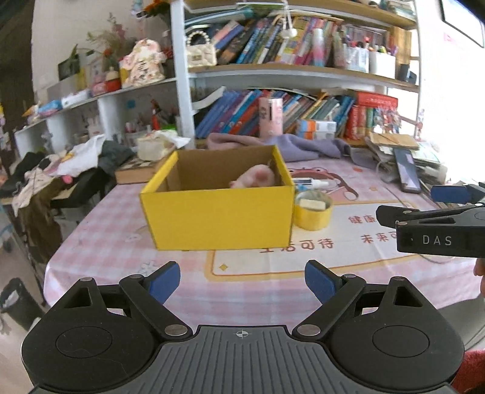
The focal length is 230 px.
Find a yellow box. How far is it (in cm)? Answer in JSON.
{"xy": [218, 209], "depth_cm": 33.9}
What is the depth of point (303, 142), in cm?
71.2
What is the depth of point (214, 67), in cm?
65.6
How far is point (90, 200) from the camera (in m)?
0.678
